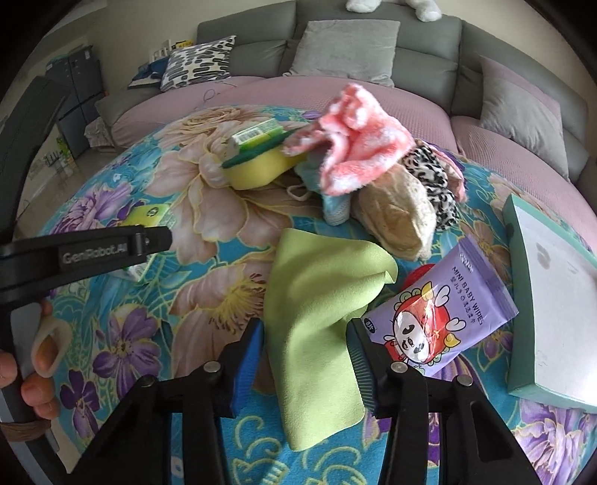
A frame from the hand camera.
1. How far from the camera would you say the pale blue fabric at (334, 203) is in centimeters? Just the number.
17.2
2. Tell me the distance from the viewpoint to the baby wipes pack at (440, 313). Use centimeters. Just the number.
11.0
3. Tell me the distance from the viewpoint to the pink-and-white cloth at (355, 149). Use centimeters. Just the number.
12.9
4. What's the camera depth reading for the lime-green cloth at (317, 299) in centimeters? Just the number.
11.7
